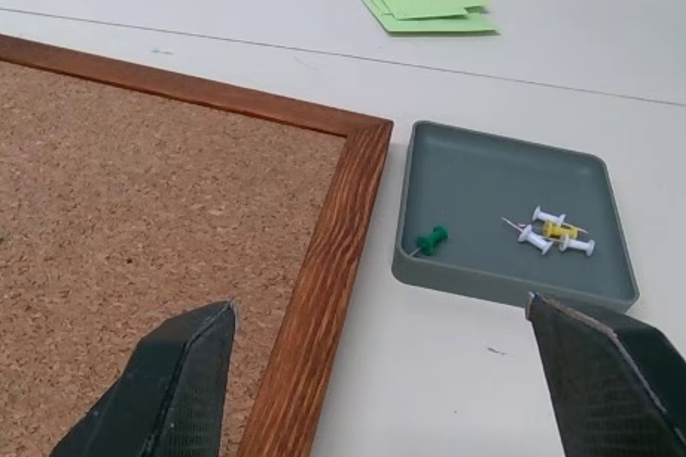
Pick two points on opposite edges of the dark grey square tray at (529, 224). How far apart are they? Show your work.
True size ~ 9.4 cm
Opposite edges: (400, 199), (625, 244)
Apparent size = sqrt((625 - 400)**2 + (244 - 199)**2) = 229 px
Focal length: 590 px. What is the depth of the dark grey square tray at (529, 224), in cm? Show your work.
Distance from the camera = focal length * true size / apparent size = 590 * 9.4 / 229 = 24.2 cm
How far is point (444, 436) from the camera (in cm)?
17.4
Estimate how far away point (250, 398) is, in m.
0.164
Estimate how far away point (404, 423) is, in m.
0.175
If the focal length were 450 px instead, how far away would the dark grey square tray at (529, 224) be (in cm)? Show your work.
Distance from the camera = focal length * true size / apparent size = 450 * 9.4 / 229 = 18.5 cm
